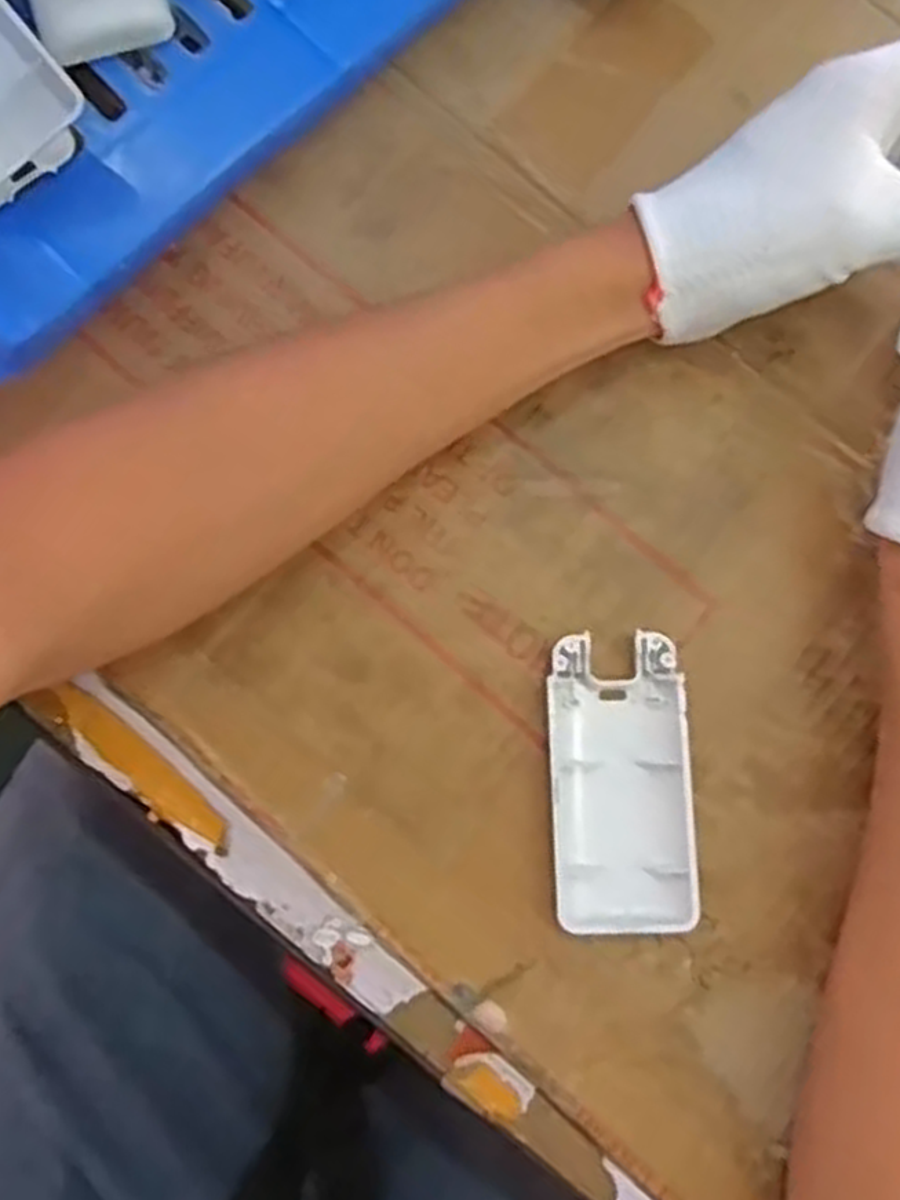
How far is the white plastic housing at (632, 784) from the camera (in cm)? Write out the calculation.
Edge pixels: (640, 631), (657, 938)
True span ≈ 10.3 cm
Span in pixels = √((657 − 640)² + (938 − 631)²) = 307 px
Focal length ≈ 1040 px
Distance from the camera = focal length × true span / span in pixels = 1040 × 10.3 / 307 = 34.9 cm
